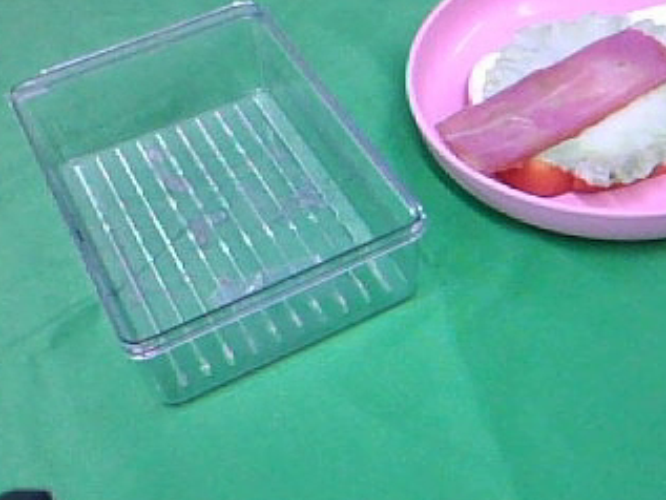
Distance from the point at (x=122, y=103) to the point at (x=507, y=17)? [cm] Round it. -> 21
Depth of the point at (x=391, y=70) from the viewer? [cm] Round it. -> 57
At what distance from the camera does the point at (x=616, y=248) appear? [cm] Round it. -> 47
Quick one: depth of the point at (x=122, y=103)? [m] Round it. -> 0.55
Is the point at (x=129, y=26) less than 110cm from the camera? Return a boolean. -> True
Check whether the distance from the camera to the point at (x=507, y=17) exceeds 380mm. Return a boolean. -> True
